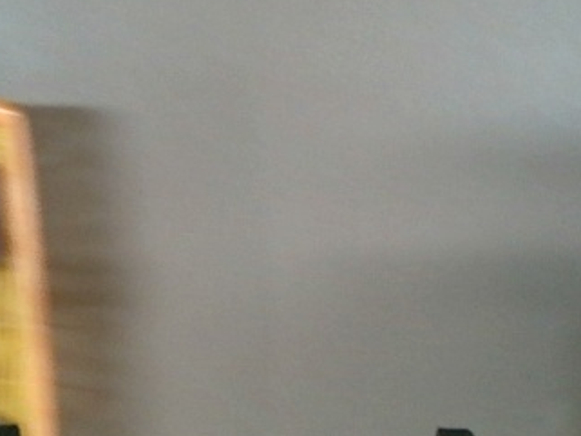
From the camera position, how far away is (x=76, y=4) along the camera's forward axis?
40.2 centimetres

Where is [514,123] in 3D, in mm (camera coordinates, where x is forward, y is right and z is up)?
(424, 135, 57)

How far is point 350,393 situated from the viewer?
1.477 ft

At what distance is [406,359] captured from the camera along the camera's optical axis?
44.8cm

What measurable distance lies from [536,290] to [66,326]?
0.965ft

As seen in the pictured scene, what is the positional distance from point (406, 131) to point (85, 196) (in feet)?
0.65

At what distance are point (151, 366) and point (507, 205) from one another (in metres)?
0.24

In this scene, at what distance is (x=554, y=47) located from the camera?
0.42 meters

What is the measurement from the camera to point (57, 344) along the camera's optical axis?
1.427 ft

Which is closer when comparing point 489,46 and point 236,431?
point 489,46

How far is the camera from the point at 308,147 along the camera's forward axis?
0.42m

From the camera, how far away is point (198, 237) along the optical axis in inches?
16.86

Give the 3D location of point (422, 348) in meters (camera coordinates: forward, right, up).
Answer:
(0.447, 0.083, -0.082)

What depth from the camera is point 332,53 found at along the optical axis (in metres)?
0.41

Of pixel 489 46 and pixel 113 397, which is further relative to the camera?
pixel 113 397

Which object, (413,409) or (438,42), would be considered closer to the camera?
(438,42)

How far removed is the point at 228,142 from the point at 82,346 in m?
0.16

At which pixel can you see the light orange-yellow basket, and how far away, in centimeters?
[31, 360], 36.3 centimeters
